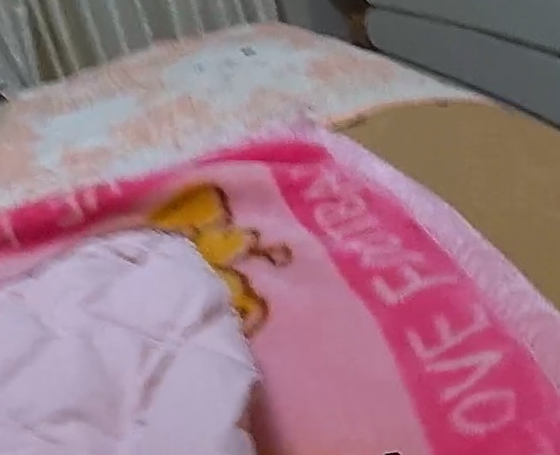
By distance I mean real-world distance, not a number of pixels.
<question>How far is point (103, 94) to point (448, 237)? Reply in plain English.</question>
<answer>~94.5 cm</answer>
<question>From this vantage point, how far off is point (155, 263)? Reply in plain English.</question>
<answer>The camera is 29.4 cm from point (155, 263).</answer>
<question>When you look at this picture and think about how far things are from the camera, which would you say is nearer, point (56, 197) or point (494, 48)? Reply in plain English.</question>
<answer>Point (56, 197).</answer>
<question>Tell me if point (533, 357) is beyond 40 cm from the camera.</question>
<answer>no</answer>
<question>What's the camera's distance to point (103, 94)? Reply in plain English.</question>
<answer>Approximately 112.7 cm.</answer>
<question>between point (3, 292) and point (448, 237) which is further from camera
Reply in plain English.</question>
<answer>I think point (448, 237).</answer>
